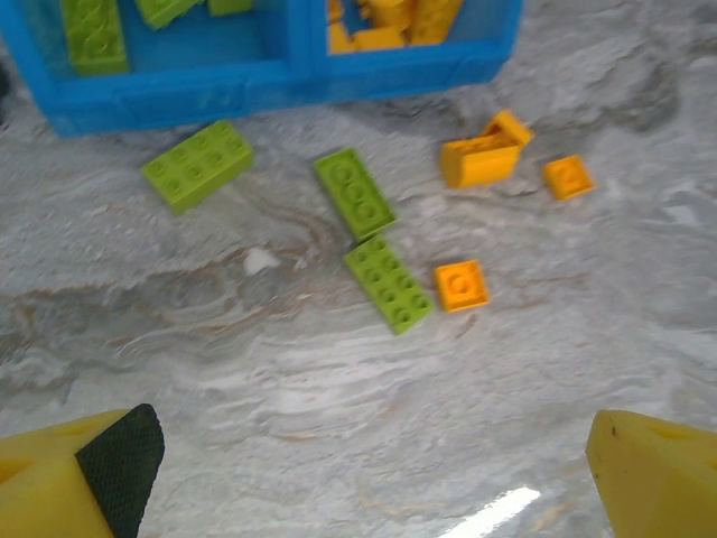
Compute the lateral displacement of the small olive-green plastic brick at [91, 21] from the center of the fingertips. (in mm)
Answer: 184 mm to the left
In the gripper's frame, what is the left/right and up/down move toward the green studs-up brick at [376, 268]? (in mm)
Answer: 5 mm to the right, then 54 mm down
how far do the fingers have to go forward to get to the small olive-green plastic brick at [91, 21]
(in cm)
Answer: About 25.9 cm
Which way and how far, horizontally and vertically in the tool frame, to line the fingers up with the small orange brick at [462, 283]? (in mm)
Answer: 65 mm to the right, then 69 mm down
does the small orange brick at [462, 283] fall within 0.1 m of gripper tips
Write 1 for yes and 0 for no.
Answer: 0
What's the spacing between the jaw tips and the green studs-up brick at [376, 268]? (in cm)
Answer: About 20.4 cm
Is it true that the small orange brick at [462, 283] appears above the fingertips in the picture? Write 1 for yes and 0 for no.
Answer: 1
